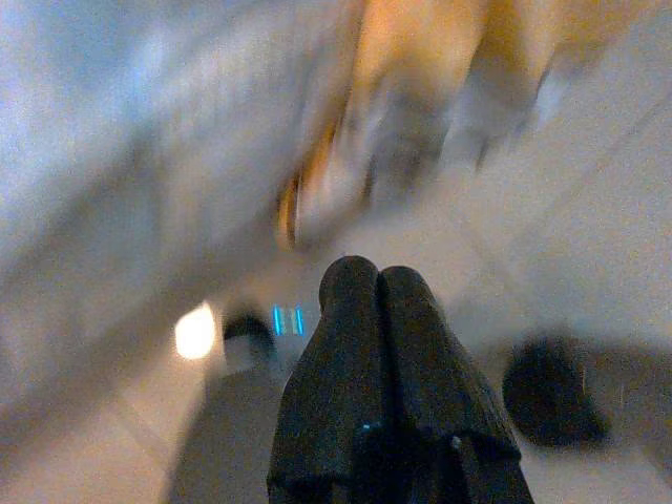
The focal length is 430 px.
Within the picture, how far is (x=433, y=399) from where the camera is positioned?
0.198 ft

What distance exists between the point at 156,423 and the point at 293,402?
62.5 cm

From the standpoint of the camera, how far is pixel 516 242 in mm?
651

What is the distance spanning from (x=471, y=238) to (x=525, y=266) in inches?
3.65

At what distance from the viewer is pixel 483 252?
642 mm

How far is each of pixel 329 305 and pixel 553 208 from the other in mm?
677

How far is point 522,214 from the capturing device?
0.657m

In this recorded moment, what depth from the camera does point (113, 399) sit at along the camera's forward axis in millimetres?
571

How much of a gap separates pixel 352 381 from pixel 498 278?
0.622 meters

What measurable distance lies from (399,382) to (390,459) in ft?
0.034

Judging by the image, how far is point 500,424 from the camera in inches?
2.47

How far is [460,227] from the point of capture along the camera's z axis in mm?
641

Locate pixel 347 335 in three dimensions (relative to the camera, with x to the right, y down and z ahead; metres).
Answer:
(0.001, 0.013, 0.070)

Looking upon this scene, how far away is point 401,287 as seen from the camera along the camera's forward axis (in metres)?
0.085

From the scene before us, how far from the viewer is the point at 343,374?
0.207ft

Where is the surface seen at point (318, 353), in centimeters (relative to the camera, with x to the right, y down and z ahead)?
(-0.4, 1.6, 6.9)

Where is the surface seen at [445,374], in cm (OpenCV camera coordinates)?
(1.5, 1.8, 6.3)
